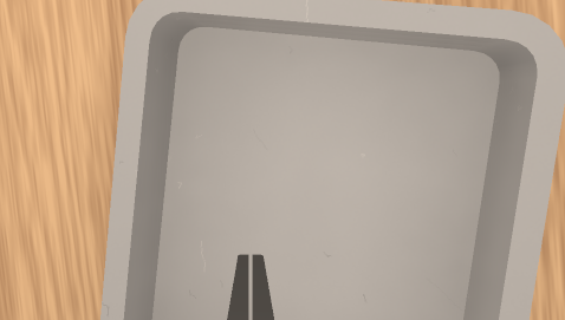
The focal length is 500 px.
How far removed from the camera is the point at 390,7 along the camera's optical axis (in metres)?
0.124

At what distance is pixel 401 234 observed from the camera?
156 mm

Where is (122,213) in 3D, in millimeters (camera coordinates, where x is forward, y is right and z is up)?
(136, -44, -15)

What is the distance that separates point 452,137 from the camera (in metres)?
0.152

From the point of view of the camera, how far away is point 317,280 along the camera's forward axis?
160mm

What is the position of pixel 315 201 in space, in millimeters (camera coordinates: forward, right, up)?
(157, 10, -13)

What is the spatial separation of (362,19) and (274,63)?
0.121 feet

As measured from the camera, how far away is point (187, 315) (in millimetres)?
165

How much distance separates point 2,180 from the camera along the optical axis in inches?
6.66

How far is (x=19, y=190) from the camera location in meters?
0.169

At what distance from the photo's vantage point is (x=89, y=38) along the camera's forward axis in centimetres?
16.1
